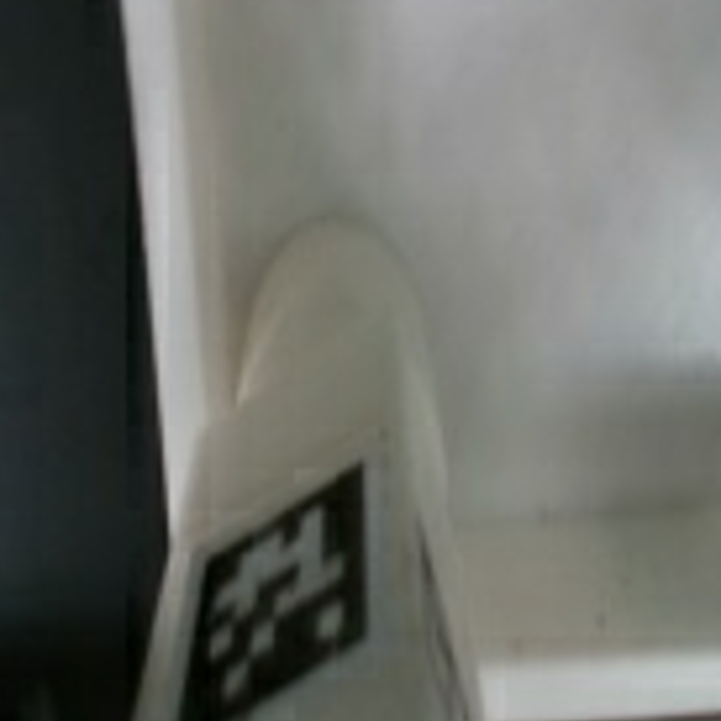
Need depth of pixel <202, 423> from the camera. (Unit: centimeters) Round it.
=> From where the picture was taken, pixel <202, 423> is about 12 cm away.
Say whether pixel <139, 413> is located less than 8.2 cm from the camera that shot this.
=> No.
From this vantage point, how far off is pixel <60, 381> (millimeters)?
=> From where the picture was taken, pixel <60, 381> is about 151 mm away.
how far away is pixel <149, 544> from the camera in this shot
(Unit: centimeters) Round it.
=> Pixel <149, 544> has a depth from the camera of 16 cm.
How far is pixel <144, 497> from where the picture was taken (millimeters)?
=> From the lens, pixel <144, 497> is about 157 mm away.
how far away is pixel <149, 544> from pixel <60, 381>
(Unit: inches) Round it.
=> From pixel <60, 381> to pixel <149, 544> it is 1 in.
